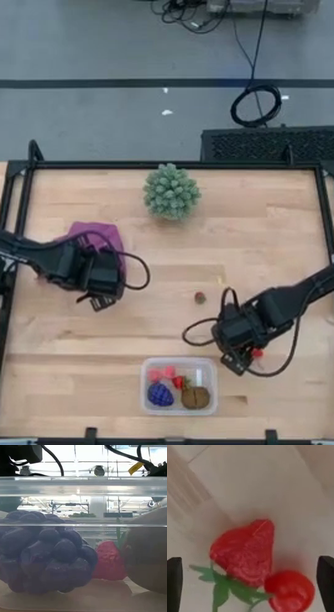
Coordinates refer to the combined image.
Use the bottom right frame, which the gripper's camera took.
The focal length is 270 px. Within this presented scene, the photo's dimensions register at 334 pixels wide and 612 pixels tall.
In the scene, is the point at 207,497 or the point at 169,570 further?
the point at 207,497

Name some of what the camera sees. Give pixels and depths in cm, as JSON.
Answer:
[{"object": "small red berry", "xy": [290, 591], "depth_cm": 14.6}, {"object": "red strawberry", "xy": [244, 551], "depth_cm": 13.0}]

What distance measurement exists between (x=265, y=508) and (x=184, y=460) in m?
0.050

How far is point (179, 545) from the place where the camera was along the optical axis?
162 millimetres

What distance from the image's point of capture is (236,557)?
0.425 ft

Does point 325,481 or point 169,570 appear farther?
point 325,481

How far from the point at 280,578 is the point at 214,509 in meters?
0.052

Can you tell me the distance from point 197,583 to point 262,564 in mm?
58

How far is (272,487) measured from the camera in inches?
5.66

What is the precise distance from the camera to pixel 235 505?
14.9cm

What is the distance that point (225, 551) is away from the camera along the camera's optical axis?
13.0cm

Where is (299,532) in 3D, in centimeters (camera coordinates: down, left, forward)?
(0.2, -2.6, 15.4)

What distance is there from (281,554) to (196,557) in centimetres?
5.1

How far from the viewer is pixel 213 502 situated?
0.492ft

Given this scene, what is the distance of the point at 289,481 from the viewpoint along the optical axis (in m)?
0.142

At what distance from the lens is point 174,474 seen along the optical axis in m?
0.145

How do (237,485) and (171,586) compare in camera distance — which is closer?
(171,586)

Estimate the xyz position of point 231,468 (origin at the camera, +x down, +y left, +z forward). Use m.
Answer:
(-0.031, 0.010, 0.141)
